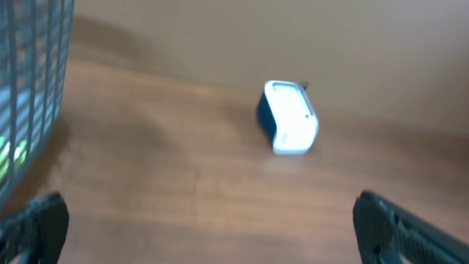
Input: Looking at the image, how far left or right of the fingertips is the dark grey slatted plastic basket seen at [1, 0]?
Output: 14.0 centimetres left, roughly.
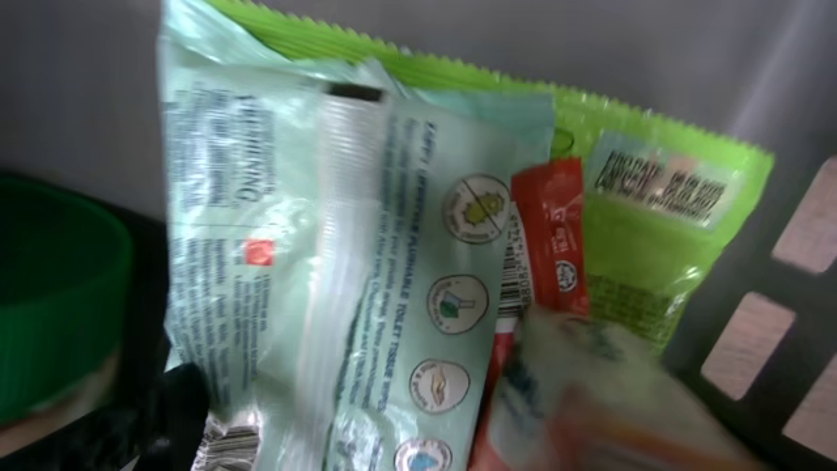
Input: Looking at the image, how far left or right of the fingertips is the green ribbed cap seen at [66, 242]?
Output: 8.6 centimetres left, roughly.
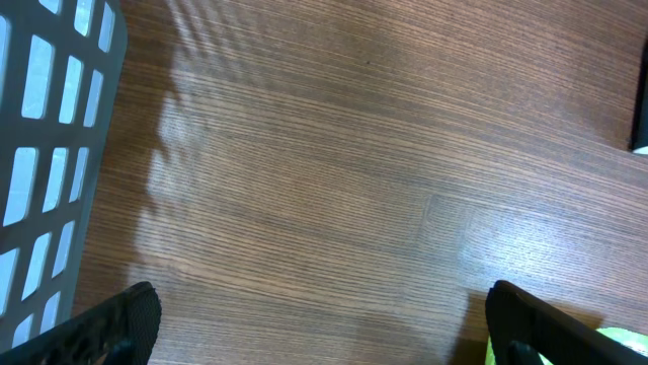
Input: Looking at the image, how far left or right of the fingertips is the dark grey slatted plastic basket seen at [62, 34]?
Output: 10.9 centimetres left, roughly.
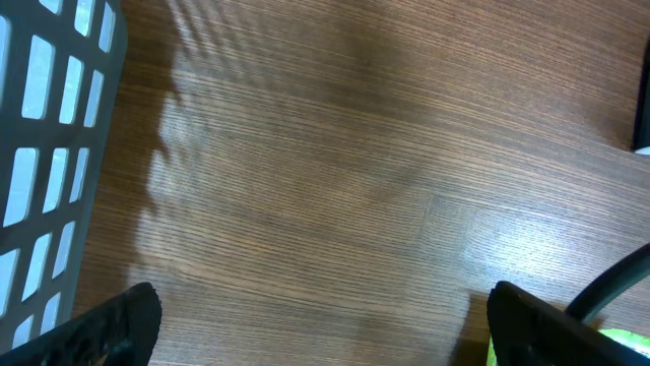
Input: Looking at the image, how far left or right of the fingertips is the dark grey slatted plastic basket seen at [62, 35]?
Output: 10.6 centimetres left, roughly.
